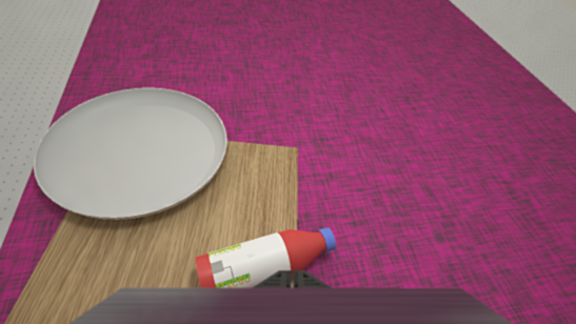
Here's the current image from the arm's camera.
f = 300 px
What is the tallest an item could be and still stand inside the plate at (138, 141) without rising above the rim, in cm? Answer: Approximately 2.3 cm
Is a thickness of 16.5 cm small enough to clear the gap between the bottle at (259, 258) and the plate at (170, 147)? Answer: Nope
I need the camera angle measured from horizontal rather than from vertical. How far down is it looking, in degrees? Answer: Approximately 49 degrees
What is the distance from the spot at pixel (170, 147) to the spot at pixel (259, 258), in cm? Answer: Approximately 25.4 cm
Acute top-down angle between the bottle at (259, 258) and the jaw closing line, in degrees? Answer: Approximately 21 degrees
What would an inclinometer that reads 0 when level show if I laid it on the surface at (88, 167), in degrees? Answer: Approximately 0 degrees
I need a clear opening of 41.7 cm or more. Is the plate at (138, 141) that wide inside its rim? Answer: Nope
